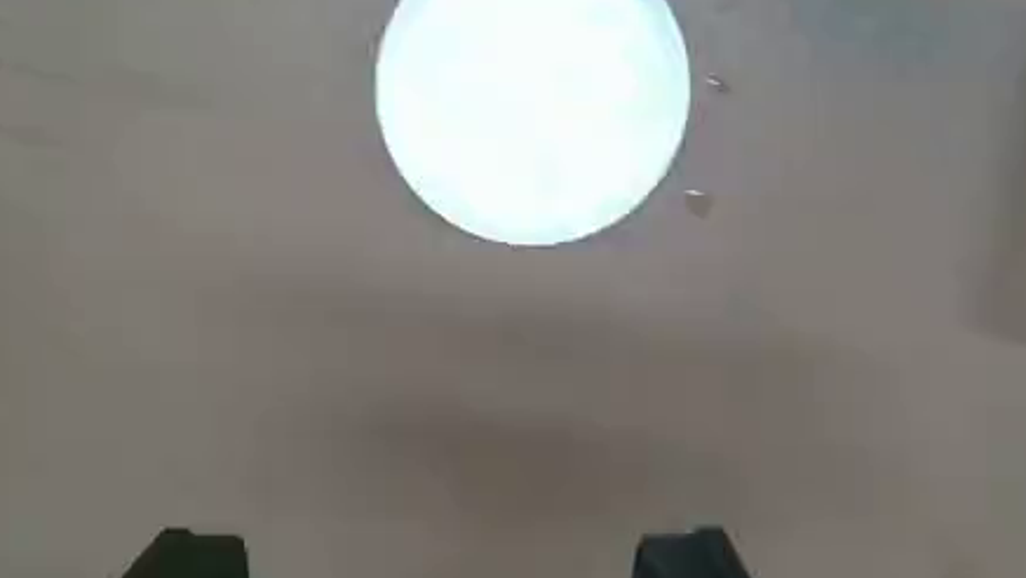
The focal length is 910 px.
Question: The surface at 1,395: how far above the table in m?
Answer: 0.000 m

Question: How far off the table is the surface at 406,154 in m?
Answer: 0.018 m

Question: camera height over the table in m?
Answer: 0.567 m

